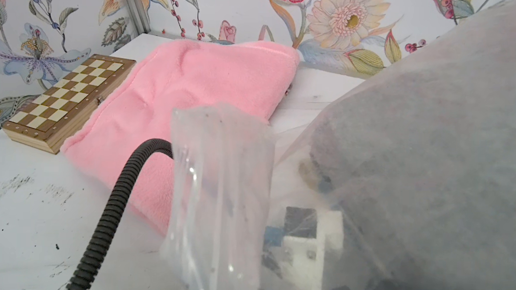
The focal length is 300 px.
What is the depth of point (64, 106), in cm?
54.1
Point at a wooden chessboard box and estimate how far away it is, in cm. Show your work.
Location: (55, 116)
Endpoints: (24, 143), (126, 59)
Size in pixels = sqrt((126 - 24)^2 + (143 - 59)^2) = 132 px
Physical size: about 24.3 cm
Distance from the camera = focal length * physical size / size in pixels = 300 * 24.3 / 132 = 55.2 cm
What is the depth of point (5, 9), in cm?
57.9
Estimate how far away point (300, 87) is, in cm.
53.2
